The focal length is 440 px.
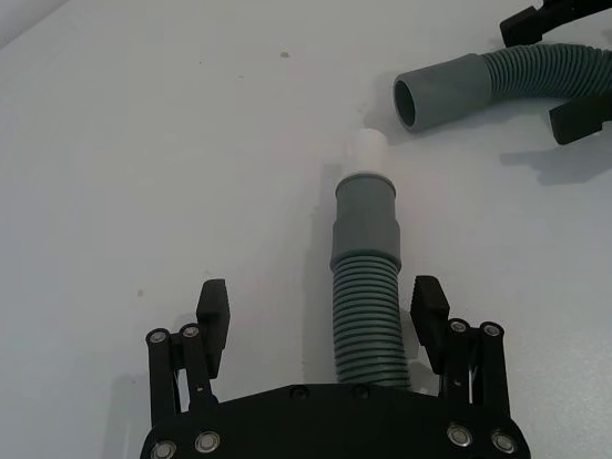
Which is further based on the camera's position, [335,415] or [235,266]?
[235,266]

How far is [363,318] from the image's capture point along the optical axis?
134mm

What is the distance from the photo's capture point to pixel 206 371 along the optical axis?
4.60 inches

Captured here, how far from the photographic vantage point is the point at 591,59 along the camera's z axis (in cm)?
19.5

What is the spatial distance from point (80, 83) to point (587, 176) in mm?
240

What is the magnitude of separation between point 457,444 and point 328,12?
24.4cm

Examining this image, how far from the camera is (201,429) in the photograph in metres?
0.092

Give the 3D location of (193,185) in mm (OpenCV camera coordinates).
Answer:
(-44, -17, 171)

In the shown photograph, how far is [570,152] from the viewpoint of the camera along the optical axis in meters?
0.211

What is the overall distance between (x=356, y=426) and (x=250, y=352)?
5.2 centimetres

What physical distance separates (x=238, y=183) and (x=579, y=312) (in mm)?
137

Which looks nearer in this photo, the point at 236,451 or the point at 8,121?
the point at 236,451

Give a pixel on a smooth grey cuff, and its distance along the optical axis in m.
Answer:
[366, 212], 0.142 m

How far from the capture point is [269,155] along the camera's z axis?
0.186m

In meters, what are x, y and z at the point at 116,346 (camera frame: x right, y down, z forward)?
(-0.058, 0.036, 0.133)

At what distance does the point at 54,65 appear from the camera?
0.694 feet

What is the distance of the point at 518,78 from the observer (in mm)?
197

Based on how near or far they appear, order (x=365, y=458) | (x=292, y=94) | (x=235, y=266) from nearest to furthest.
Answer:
(x=365, y=458) → (x=235, y=266) → (x=292, y=94)
